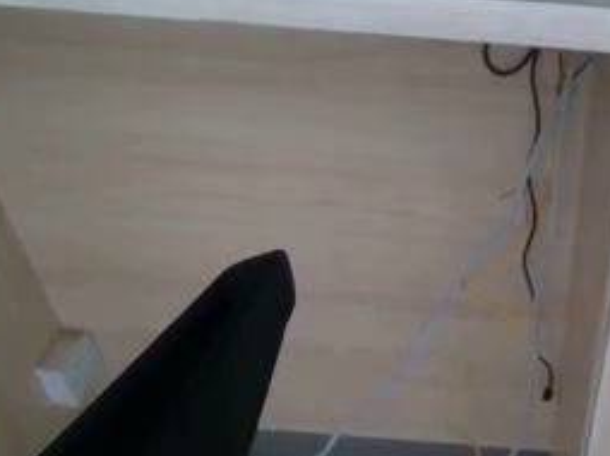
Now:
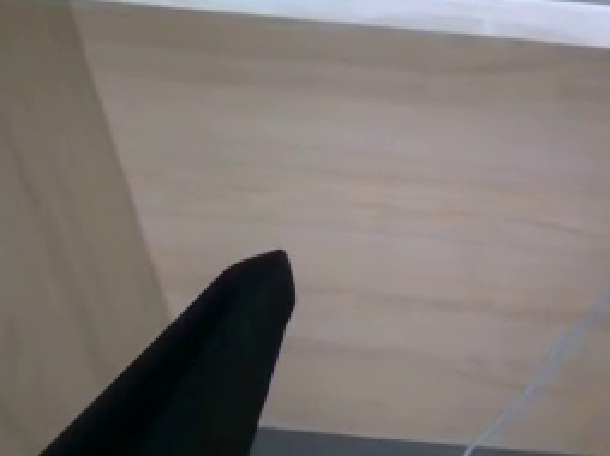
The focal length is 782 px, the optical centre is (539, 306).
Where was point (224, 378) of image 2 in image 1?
on the gripper
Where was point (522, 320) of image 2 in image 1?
[397, 311]
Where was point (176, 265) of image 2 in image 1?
[48, 258]
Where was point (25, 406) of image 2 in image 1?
out of view
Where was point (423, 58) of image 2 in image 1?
[254, 50]
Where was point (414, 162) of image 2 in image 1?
[263, 153]
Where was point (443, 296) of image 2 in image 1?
[315, 287]
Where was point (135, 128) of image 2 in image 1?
out of view
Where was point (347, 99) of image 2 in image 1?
[186, 92]
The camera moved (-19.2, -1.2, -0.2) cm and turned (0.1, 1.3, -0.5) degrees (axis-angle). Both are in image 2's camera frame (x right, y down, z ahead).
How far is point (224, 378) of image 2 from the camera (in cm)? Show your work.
Same point in image 1: it moves with the camera, so can't triangulate
Estimated depth ≈ 10.2 cm
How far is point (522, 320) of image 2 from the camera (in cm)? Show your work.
Same point in image 1: (397, 311)
Lens distortion: small
Without the rotation = (397, 311) rotated by (-0.1, -1.3, 0.5) degrees = (379, 311)
Parallax in x = 379 − 522 = -143 px
Pixels from centre = 379 − 539 = -160 px
Depth = (focal length × move right − pixels from centre × move ahead) / parallax = (782 × (-19.2) − (-160) × (-0.2)) / (-143) = (-15014.4 − 32) / (-143) = -15046.4 / (-143) = 105.2 cm
